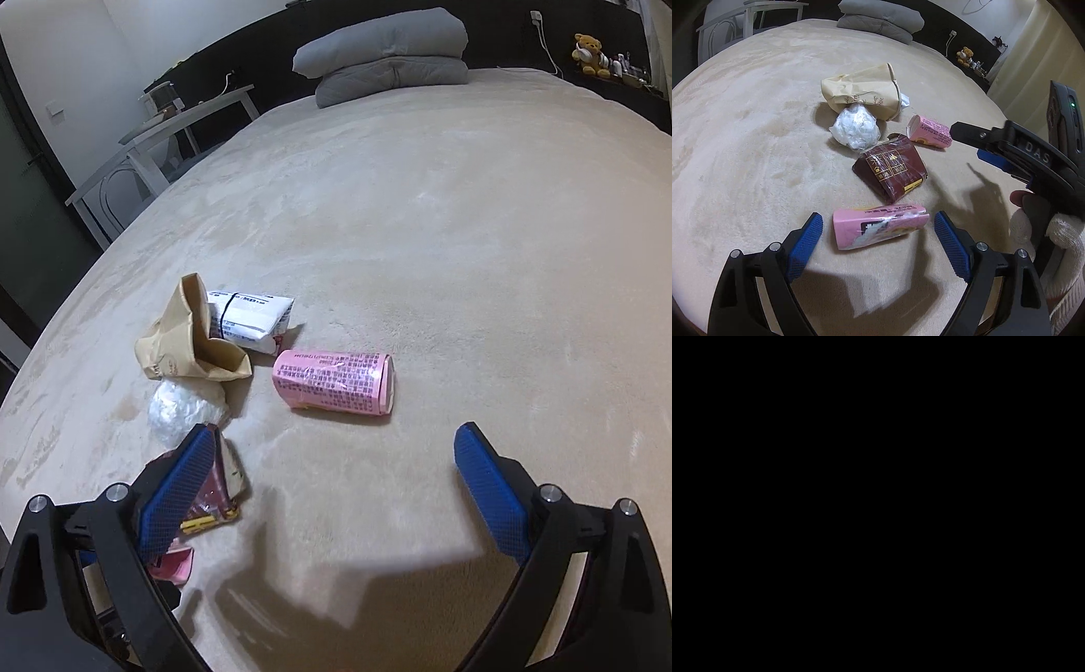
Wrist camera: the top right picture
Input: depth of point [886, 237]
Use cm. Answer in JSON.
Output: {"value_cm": 10.0}
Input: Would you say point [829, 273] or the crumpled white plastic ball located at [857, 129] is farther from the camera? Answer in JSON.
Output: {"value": "crumpled white plastic ball located at [857, 129]"}
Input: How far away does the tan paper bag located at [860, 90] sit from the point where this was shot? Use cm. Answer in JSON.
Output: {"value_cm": 15.4}
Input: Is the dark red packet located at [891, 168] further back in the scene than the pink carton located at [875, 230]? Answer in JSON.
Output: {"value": true}
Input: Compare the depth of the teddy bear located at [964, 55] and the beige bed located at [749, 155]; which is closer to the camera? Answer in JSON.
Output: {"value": "beige bed"}
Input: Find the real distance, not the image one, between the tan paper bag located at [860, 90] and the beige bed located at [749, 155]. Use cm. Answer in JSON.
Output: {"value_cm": 13.2}
